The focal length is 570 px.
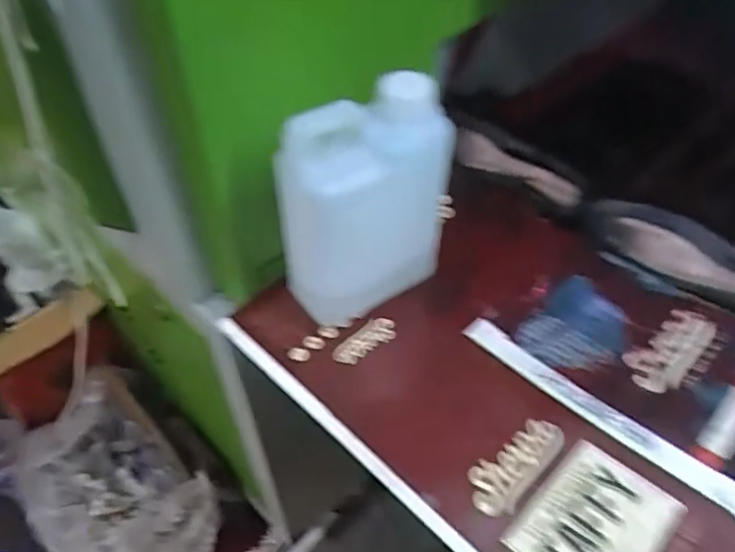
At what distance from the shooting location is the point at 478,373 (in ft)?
1.696

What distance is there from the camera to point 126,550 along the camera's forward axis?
0.916 metres

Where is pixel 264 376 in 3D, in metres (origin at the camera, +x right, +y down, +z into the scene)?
(-0.089, 0.087, 0.492)

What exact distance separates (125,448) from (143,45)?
0.991 metres

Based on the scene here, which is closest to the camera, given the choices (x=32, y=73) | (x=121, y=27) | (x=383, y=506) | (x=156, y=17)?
(x=156, y=17)

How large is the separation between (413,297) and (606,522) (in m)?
0.240

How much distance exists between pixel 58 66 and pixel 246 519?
0.918 meters

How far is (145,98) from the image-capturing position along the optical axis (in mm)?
428

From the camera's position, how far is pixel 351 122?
40.3 centimetres

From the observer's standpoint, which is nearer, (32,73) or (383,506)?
(32,73)

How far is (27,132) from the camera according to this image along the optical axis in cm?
47.2

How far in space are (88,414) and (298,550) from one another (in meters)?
0.472

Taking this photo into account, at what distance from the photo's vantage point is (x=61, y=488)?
39.47 inches

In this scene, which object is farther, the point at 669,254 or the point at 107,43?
the point at 669,254

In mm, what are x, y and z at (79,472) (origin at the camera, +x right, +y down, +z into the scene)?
(-510, 348, 1006)

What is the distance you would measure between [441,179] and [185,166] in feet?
0.698

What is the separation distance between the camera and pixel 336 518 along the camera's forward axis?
116.2cm

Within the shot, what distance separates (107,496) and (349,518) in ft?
1.518

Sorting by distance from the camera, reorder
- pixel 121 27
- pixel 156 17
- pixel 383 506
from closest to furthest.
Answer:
pixel 156 17
pixel 121 27
pixel 383 506

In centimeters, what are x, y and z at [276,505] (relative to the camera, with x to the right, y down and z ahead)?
(-15.0, 37.9, 93.9)

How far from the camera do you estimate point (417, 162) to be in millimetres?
426

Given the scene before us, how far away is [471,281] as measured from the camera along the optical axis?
53.6cm

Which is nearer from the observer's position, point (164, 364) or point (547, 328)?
point (547, 328)
